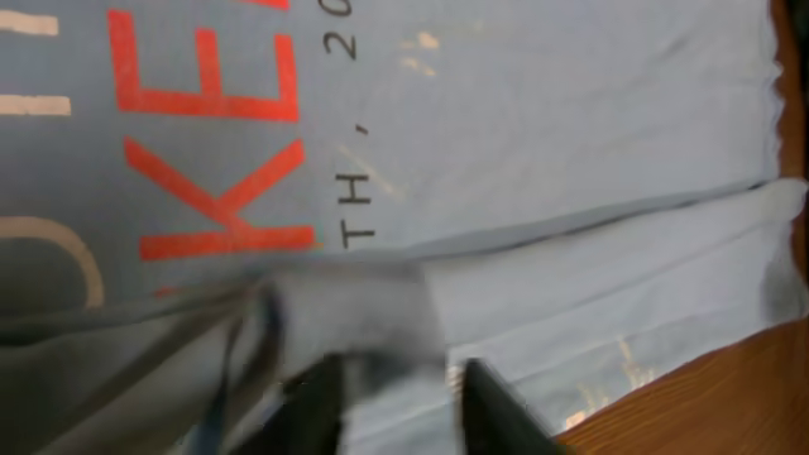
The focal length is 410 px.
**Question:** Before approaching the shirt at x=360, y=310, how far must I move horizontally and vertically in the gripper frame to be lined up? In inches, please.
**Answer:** Left 0.7 in, then down 1.0 in.

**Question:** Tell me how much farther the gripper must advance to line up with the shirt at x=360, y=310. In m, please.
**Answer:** 0.059 m.

